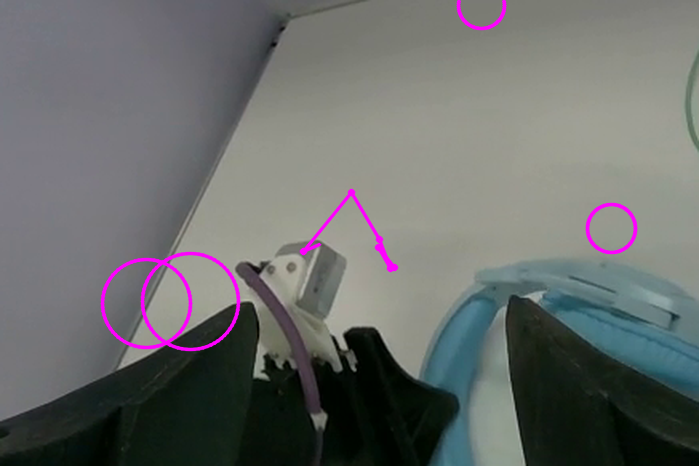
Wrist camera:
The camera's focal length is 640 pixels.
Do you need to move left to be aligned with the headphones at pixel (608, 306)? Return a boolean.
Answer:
false
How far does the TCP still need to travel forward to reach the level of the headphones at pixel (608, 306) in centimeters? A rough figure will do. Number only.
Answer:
11
